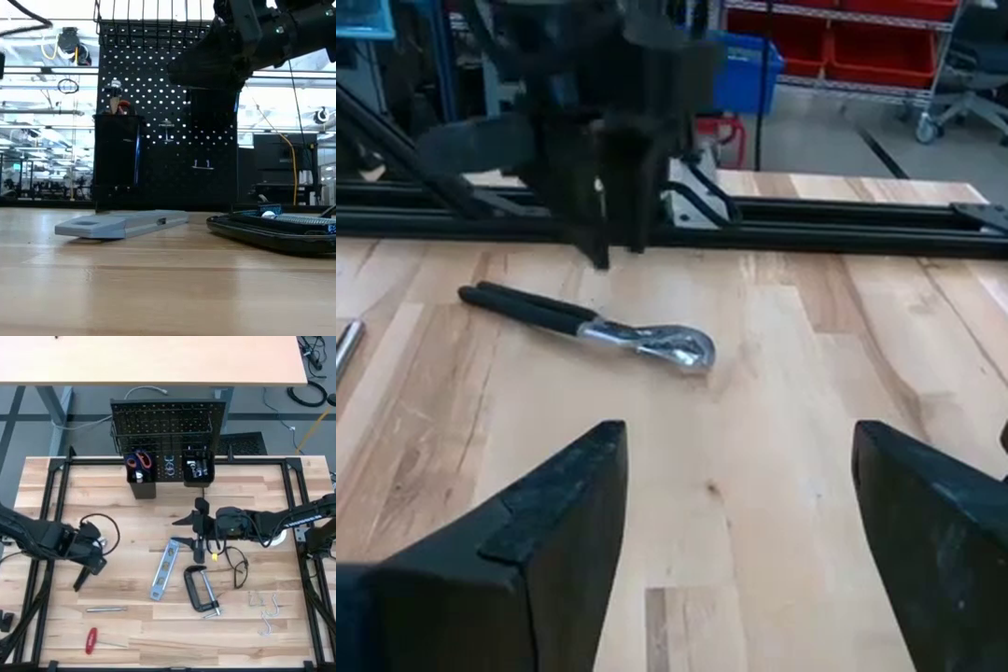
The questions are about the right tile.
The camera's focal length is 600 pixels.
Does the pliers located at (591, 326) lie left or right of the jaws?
left
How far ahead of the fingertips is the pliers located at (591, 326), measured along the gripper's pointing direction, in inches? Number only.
11.8
